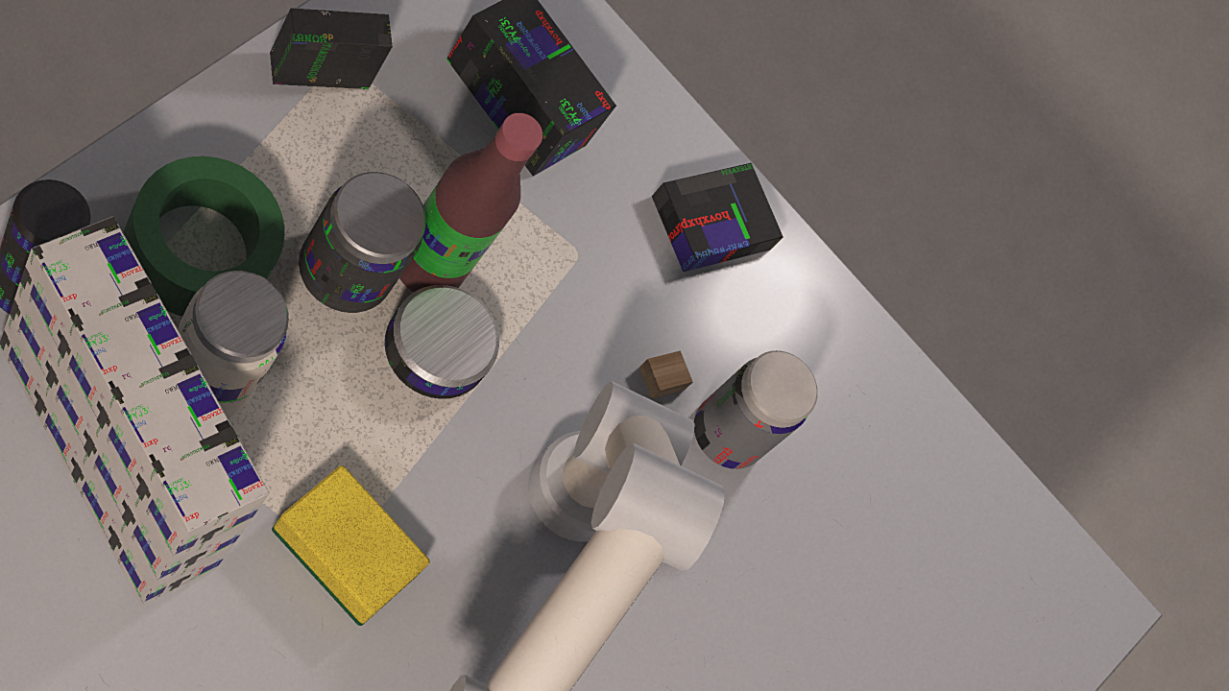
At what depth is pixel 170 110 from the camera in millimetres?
1811

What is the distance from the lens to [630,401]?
5.519ft

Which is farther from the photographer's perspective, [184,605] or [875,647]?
[875,647]

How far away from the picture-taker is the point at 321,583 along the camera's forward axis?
170.5 centimetres

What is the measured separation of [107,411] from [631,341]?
0.49 m

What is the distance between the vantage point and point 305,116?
6.077ft

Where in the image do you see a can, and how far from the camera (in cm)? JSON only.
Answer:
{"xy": [442, 342], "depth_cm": 178.0}

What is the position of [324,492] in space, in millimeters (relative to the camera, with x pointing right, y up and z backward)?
(-213, -108, -1699)

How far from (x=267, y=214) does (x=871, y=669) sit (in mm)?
595

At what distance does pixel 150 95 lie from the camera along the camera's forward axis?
287.2 cm

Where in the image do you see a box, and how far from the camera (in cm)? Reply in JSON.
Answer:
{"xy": [531, 77], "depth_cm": 185.4}

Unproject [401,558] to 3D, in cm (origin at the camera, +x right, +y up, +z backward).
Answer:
(-15.6, -15.6, -170.2)

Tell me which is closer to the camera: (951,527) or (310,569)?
(310,569)

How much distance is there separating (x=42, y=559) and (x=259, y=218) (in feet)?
0.99

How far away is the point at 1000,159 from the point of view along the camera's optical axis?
10.886 feet

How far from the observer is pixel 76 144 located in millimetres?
2811

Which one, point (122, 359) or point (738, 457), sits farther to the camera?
point (738, 457)

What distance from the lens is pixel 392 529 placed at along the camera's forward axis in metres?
1.71

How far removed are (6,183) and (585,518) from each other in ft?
4.13
